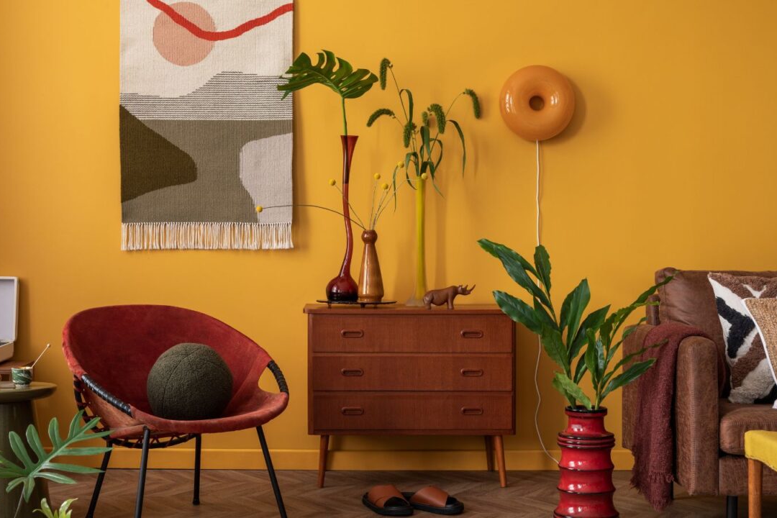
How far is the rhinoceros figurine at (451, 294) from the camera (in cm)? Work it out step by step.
Edge pixels: (422, 297), (471, 293)
Real size: about 19.0 cm
Size in pixels = sqrt((471 - 422)^2 + (297 - 293)^2) = 49 px
Focal length: about 830 px
Depth = focal length * real size / size in pixels = 830 * 19.0 / 49 = 321.8 cm
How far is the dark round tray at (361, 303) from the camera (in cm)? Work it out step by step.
Edge pixels: (315, 302), (396, 303)
Real size: about 32.6 cm
Size in pixels = sqrt((396 - 315)^2 + (303 - 302)^2) = 81 px
Depth = focal length * real size / size in pixels = 830 * 32.6 / 81 = 334.0 cm
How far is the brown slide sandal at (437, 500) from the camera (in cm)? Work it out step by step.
Edge pixels: (403, 494), (464, 505)
Real size: about 22.2 cm
Size in pixels = sqrt((464 - 403)^2 + (505 - 494)^2) = 62 px
Depth = focal length * real size / size in pixels = 830 * 22.2 / 62 = 297.2 cm
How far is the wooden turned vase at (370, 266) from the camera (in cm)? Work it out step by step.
Edge pixels: (371, 229), (370, 303)
Real size: about 30.4 cm
Size in pixels = sqrt((371 - 370)^2 + (303 - 229)^2) = 74 px
Depth = focal length * real size / size in pixels = 830 * 30.4 / 74 = 341.0 cm
